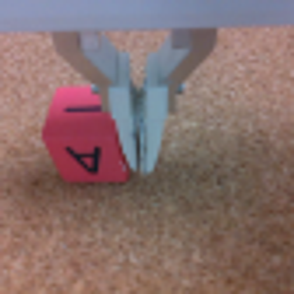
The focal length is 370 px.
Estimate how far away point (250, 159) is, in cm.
19.8
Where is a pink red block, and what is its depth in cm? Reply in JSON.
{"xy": [82, 141], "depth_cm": 15.7}
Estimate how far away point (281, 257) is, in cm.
16.4
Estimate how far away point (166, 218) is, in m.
0.176
